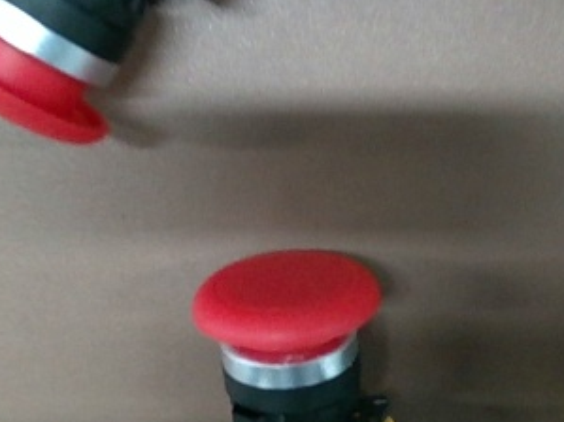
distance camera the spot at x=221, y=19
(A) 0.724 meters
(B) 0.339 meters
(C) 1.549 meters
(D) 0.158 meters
D
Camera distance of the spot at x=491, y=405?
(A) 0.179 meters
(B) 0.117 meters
A
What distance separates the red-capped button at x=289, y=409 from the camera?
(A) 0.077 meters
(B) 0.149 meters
B
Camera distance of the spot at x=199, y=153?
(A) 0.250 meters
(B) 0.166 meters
B
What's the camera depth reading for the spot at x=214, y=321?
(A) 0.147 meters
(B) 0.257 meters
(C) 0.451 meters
A
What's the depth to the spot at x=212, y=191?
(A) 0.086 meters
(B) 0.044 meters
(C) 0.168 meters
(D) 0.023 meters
C
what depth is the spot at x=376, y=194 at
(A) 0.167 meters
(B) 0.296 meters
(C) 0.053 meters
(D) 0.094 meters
A
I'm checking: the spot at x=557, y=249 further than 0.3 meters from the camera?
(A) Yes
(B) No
B
